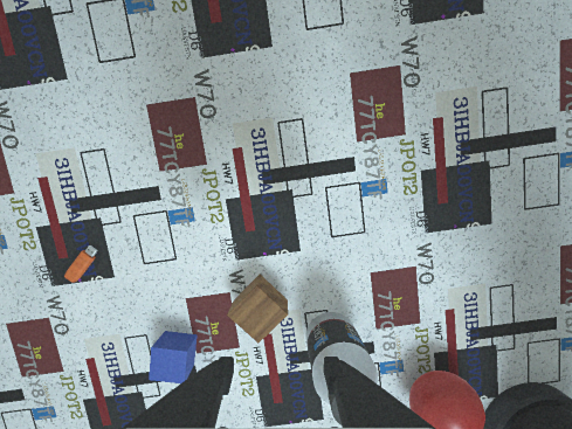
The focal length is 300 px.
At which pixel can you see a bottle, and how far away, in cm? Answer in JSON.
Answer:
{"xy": [339, 343], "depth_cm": 21.1}

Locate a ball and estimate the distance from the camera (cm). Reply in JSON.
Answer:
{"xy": [448, 406], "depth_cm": 22.4}

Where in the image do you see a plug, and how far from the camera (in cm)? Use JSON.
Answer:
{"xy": [81, 264], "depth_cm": 25.3}

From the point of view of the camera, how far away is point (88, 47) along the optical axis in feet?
0.816

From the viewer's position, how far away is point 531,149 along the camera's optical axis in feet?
0.855

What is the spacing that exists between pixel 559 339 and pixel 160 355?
359 millimetres

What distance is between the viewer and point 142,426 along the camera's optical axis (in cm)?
9.5

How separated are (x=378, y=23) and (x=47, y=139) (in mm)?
287

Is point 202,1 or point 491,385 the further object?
point 491,385

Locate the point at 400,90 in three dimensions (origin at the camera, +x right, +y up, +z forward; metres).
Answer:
(0.093, 0.100, 0.255)

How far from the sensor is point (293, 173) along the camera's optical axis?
258mm

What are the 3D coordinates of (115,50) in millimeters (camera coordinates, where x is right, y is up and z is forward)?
(-137, 130, 249)

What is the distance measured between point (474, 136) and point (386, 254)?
0.398 ft

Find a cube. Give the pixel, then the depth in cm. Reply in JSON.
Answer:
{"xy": [259, 309], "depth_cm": 23.1}

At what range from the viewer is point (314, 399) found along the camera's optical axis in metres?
0.273

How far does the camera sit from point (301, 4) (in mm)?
250

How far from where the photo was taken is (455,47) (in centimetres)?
25.4

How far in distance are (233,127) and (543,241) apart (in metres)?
0.287

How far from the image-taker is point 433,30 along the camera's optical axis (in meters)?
0.253

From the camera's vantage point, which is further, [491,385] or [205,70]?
[491,385]
